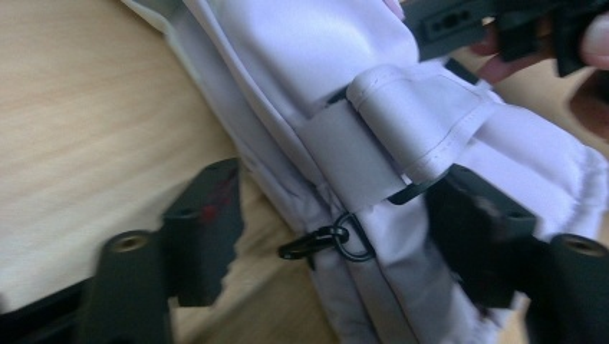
Need to know the nearer one: the strap at (401, 122) or the surface at (547, 83). the strap at (401, 122)
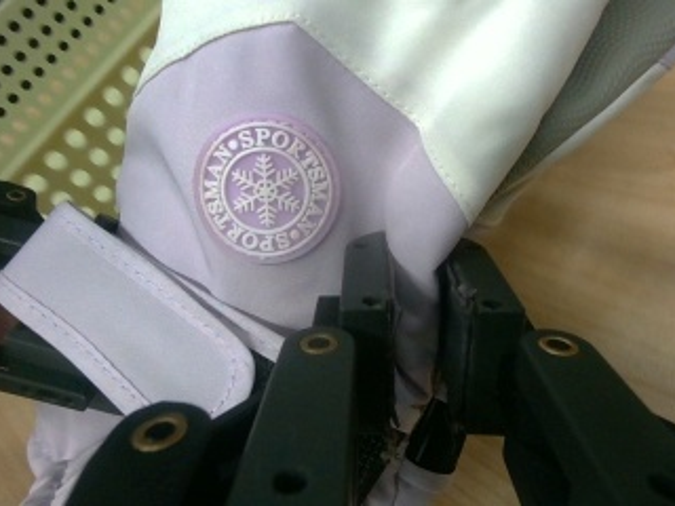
Need to know the nearer one: the surface at (184, 235) or the surface at (47, 230). the surface at (184, 235)
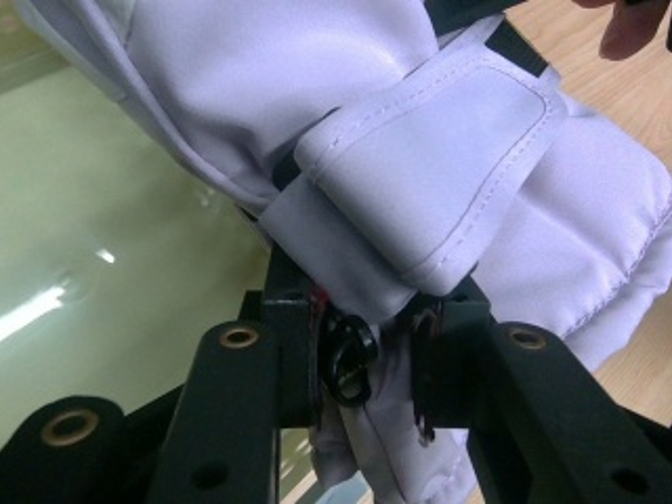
Need to know the nearer one: the surface at (76, 299) or the surface at (397, 376). the surface at (397, 376)
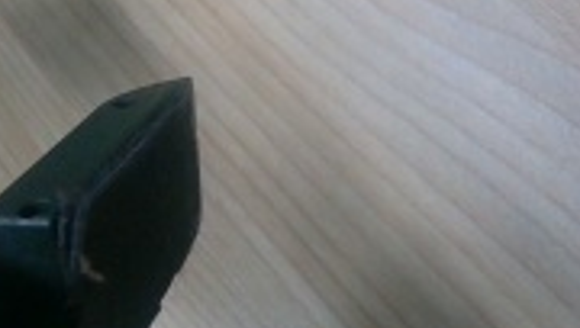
Need to know the nearer one: the surface at (236, 8) or the surface at (481, 229). the surface at (481, 229)
